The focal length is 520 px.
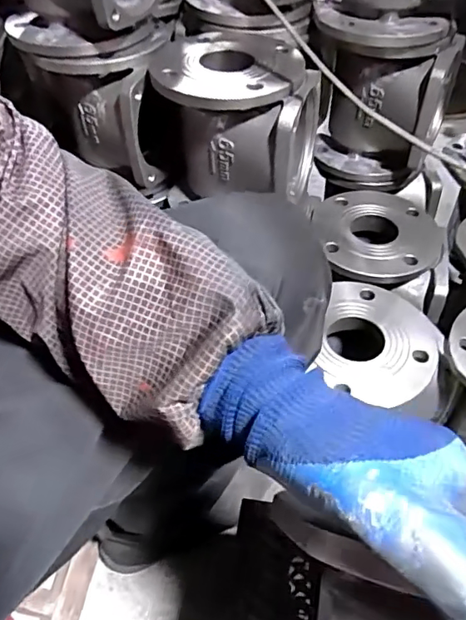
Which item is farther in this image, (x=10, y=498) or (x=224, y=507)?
(x=224, y=507)

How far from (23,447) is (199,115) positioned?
1.448 feet

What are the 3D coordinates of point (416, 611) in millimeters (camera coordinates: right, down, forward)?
(80, 130, 222)

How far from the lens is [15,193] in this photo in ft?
0.836

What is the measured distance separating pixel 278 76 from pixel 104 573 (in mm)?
605

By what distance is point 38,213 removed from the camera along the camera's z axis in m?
0.257

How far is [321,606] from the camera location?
0.255 m

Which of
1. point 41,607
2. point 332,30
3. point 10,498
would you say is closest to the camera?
point 10,498

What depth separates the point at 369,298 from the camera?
623 mm

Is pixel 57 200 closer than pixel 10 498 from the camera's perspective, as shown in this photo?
Yes

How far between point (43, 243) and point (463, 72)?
1154mm

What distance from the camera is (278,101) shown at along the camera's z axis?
0.577 metres

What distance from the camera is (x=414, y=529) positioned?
0.174 m

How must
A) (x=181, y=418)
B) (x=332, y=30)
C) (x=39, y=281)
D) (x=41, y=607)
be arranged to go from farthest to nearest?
(x=332, y=30) → (x=41, y=607) → (x=39, y=281) → (x=181, y=418)

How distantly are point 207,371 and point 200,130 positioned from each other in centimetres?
46.7

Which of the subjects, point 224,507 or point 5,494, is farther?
point 224,507

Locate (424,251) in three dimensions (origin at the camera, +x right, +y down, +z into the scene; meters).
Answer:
(0.249, -0.076, 0.664)

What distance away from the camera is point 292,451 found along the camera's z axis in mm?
209

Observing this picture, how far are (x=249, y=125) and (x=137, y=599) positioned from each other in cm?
55.1

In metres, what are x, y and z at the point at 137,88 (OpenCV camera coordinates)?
(-0.112, -0.262, 0.621)

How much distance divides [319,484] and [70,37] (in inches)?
24.23

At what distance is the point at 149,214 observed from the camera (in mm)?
259

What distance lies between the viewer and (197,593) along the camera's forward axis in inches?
23.48
